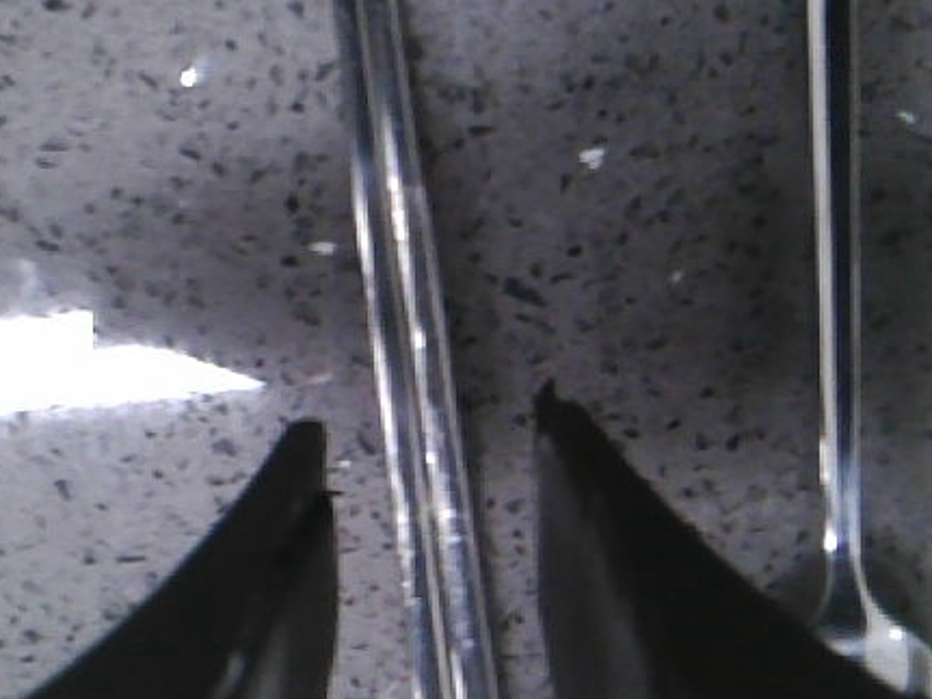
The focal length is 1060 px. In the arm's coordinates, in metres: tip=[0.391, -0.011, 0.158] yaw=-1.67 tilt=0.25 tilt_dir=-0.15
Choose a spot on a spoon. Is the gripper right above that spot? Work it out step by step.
Spoon: pixel (857, 626)
Going straight down, the gripper lands at: (435, 383)
Error right in the image ≈ 0.063 m
Error up in the image ≈ -0.040 m
Image right, in the arm's axes = (cos(yaw), sin(yaw)) = (cos(-1.67), sin(-1.67)) = (-0.099, -0.995)
Image up, in the arm's axes = (-sin(yaw), cos(yaw)) = (0.995, -0.099)
Move = error right × image right + error up × image up = 0.063 × (-0.099, -0.995) + (-0.040) × (0.995, -0.099) = (-0.046, -0.059) m
New position = tip + move = (0.391, -0.011) + (-0.046, -0.059) = (0.345, -0.070) m
Length of the move = √((-0.046)² + (-0.059)²) = 0.075 m
Lined up (within 0.02 m)? 0.075 ≥ 0.02, so no
